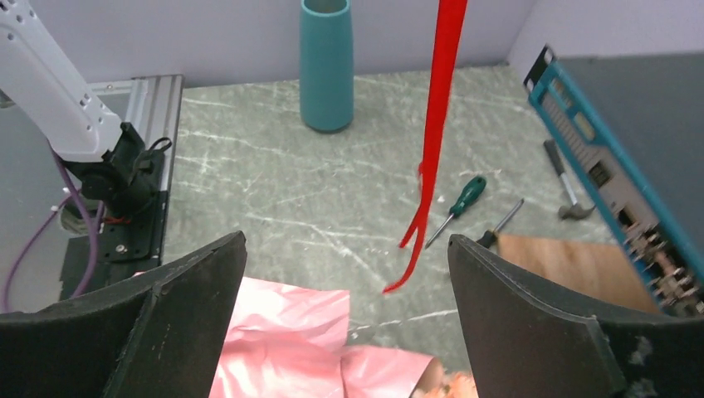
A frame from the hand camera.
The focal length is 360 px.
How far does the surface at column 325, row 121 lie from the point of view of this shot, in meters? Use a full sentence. Along the camera's viewing axis, the surface at column 325, row 121 is 0.639 m out.
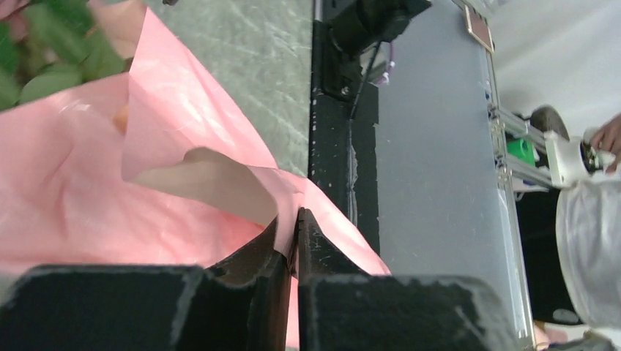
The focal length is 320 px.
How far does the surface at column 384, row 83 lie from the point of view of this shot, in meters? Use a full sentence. Along the camera's viewing axis, the surface at column 384, row 83 is 0.528 m out.
